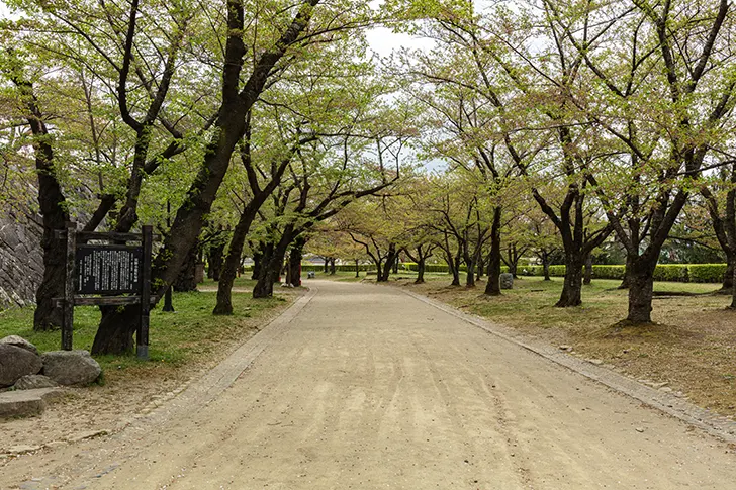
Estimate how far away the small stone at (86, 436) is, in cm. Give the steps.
Edge pixels: (67, 439), (109, 431)
True size ≈ 34.5 cm
Size in the image = √((109 − 67)² + (439 − 431)²) = 43 px
Focal length ≈ 530 px
Distance from the camera = focal length × true size ÷ size in the image = 530 × 34.5 ÷ 43 = 425.2 cm
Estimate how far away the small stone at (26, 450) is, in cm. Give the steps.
Edge pixels: (7, 451), (42, 445)
True size ≈ 26.6 cm
Size in the image = √((42 − 7)² + (451 − 445)²) = 36 px
Distance from the camera = focal length × true size ÷ size in the image = 530 × 26.6 ÷ 36 = 391.6 cm
